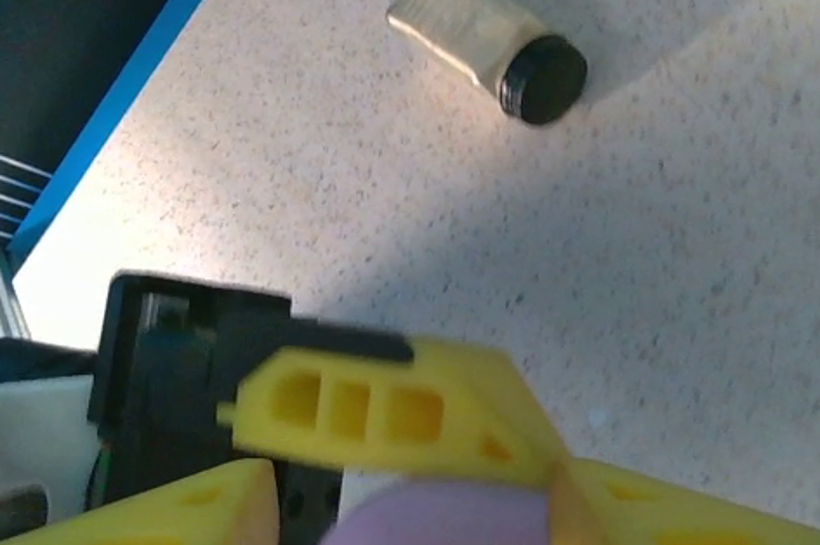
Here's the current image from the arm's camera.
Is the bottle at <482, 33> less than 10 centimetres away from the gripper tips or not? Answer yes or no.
No

